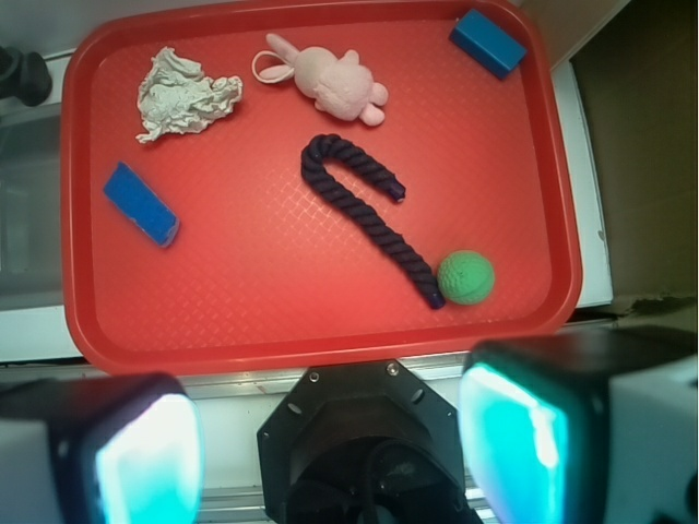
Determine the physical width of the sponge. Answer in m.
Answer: 0.027 m.
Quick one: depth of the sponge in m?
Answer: 0.270 m.
